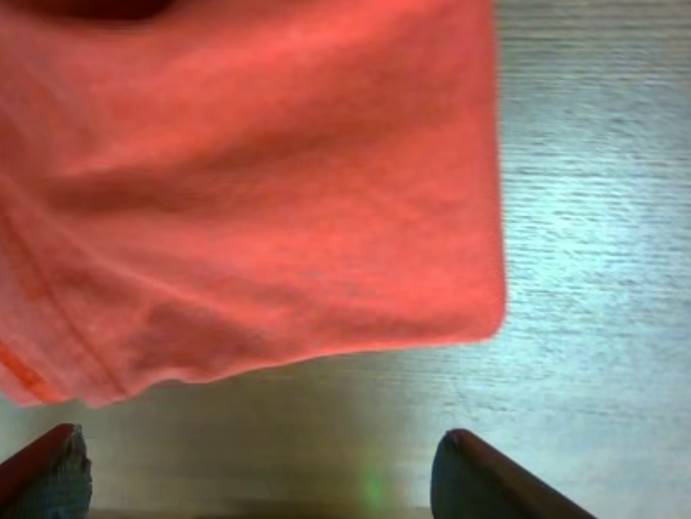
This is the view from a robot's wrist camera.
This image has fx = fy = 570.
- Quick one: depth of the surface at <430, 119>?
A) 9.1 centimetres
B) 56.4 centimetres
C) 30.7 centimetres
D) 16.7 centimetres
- D
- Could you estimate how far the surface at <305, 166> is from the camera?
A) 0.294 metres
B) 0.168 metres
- B
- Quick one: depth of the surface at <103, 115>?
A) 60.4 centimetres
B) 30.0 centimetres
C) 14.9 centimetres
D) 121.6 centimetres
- C
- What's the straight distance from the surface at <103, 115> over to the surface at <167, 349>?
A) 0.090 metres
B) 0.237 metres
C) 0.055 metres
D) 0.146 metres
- A
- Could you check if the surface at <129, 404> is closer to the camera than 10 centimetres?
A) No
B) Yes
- A
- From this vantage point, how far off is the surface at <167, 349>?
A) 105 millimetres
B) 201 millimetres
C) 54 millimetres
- B
